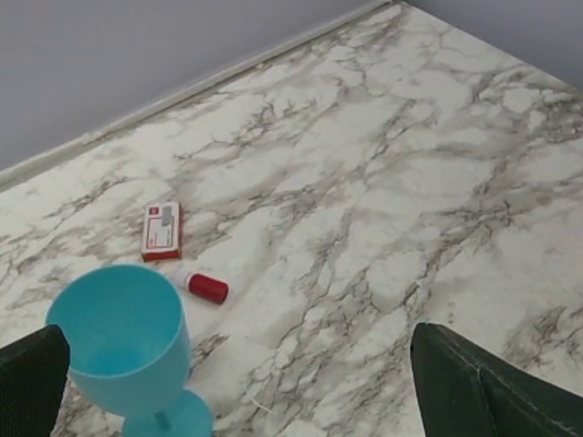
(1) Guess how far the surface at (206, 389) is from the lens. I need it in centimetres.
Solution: 48.8 cm
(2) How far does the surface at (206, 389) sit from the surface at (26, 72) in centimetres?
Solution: 41.6 cm
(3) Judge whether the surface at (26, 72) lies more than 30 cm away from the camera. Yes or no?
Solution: yes
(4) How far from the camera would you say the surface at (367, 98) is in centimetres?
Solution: 76.3 cm
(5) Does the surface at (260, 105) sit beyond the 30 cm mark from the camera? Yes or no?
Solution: yes
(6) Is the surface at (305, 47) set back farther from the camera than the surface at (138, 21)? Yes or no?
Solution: yes
